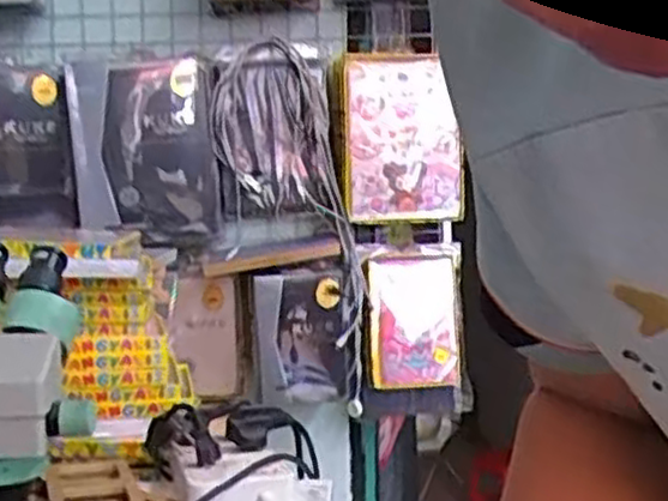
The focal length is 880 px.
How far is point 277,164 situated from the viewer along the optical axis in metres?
1.437

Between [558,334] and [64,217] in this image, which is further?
[64,217]

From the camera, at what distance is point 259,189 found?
4.707 ft

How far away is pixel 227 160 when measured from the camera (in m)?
1.401

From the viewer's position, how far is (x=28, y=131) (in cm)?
136.4

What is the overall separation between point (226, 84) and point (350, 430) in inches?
25.11

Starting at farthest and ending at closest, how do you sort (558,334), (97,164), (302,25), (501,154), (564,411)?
1. (302,25)
2. (97,164)
3. (564,411)
4. (558,334)
5. (501,154)

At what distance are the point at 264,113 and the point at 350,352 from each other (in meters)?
0.417

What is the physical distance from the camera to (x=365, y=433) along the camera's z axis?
1600 millimetres

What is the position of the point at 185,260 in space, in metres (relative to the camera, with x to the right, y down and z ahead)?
(-0.241, 0.017, 1.423)

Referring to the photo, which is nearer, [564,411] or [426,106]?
[564,411]

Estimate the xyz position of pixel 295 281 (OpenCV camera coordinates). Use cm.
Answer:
(-6.2, 5.0, 142.5)

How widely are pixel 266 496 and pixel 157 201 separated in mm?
770

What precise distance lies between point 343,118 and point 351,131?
0.050 m

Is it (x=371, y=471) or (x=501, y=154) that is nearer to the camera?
(x=501, y=154)

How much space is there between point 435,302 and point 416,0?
62.4 centimetres

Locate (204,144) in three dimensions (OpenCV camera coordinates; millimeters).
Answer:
(-203, -167, 1377)

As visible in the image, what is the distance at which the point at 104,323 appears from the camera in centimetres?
99.5

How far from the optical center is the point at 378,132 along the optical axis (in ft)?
4.549

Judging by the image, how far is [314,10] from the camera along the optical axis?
4.929 ft

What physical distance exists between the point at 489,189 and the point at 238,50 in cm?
115.5

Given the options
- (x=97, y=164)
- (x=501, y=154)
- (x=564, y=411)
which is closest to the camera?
(x=501, y=154)

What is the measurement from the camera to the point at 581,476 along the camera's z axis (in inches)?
16.12
